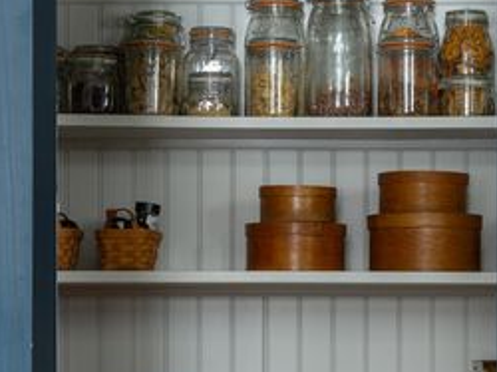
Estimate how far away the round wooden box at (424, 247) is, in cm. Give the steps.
Opposite edges: (368, 242), (481, 241)
Real size ~ 24.8 cm
Size in the image = sqrt((481 - 368)**2 + (242 - 241)**2) = 113 px
Focal length ~ 1310 px
Depth = focal length * real size / size in the image = 1310 * 24.8 / 113 = 287.5 cm
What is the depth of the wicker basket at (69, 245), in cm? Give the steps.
Opposite edges: (69, 219), (69, 270)
Real size ~ 11.4 cm
Size in the image = 270 - 219 = 51 px
Depth = focal length * real size / size in the image = 1310 * 11.4 / 51 = 292.8 cm
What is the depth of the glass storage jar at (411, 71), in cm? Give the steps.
Opposite edges: (405, 36), (405, 117)
Real size ~ 18.0 cm
Size in the image = 117 - 36 = 81 px
Depth = focal length * real size / size in the image = 1310 * 18.0 / 81 = 291.1 cm
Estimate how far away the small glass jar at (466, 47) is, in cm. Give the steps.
Opposite edges: (467, 8), (467, 77)
Real size ~ 15.2 cm
Size in the image = 77 - 8 = 69 px
Depth = focal length * real size / size in the image = 1310 * 15.2 / 69 = 288.6 cm
